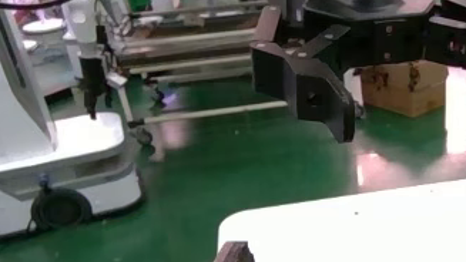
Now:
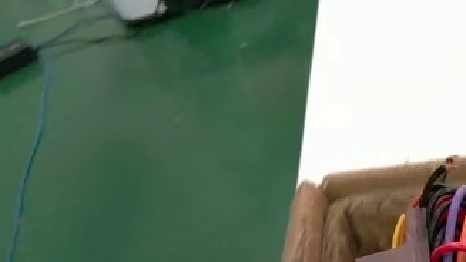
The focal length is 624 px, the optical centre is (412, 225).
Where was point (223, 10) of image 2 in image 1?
[95, 227]
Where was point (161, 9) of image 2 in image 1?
[32, 226]
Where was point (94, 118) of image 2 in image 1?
out of view
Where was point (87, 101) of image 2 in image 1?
out of view
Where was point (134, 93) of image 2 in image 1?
out of view
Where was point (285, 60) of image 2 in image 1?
out of view
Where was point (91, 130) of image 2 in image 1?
out of view
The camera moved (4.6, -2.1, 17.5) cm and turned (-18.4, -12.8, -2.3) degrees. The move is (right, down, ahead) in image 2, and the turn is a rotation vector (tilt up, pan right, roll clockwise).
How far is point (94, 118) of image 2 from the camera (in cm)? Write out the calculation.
Same point in image 1: out of view, so can't triangulate
Depth ≈ 206.4 cm
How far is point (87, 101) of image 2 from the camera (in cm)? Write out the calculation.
Same point in image 1: out of view, so can't triangulate
Depth ≈ 212.6 cm
